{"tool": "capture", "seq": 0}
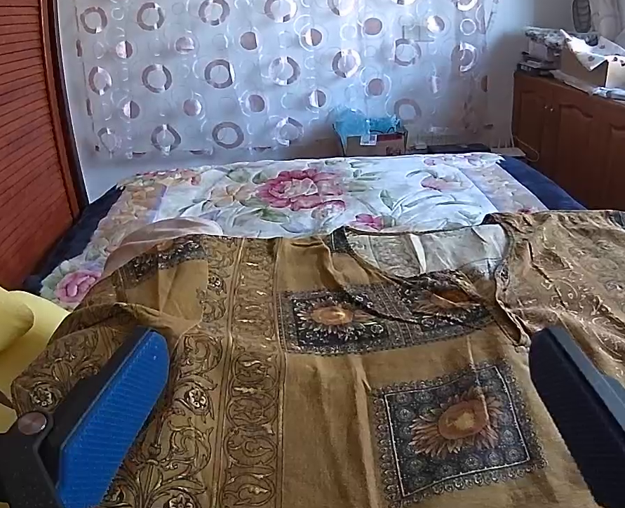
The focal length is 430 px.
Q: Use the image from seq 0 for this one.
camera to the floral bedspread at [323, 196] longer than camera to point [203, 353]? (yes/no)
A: yes
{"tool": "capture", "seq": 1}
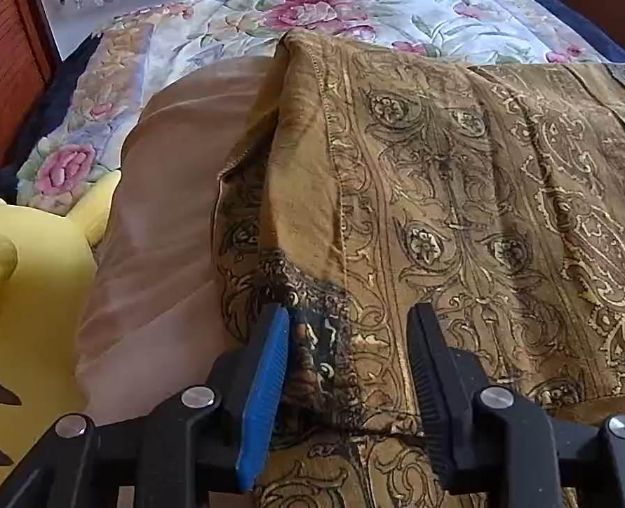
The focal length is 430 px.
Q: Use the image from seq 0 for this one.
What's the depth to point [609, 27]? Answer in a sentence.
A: The camera sees point [609, 27] at a depth of 153.3 cm.
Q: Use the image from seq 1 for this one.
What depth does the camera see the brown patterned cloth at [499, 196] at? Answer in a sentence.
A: The distance from the camera to the brown patterned cloth at [499, 196] is 18.2 cm.
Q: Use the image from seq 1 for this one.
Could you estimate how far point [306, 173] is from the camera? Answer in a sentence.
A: Seen from the camera, point [306, 173] lies at a depth of 15.7 cm.
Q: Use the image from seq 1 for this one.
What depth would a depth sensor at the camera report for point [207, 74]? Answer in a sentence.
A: Measured from the camera, point [207, 74] is 23.2 cm away.
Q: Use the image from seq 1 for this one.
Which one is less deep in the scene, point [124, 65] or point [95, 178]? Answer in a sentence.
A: Between point [124, 65] and point [95, 178], the lens is nearest to point [95, 178].
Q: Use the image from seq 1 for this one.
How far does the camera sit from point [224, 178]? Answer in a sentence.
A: From where the picture was taken, point [224, 178] is about 16.7 cm away.
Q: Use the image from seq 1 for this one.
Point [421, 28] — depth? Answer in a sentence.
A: As far as I can tell, point [421, 28] is 88.1 cm from the camera.
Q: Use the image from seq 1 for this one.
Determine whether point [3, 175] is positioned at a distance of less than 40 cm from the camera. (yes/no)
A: no
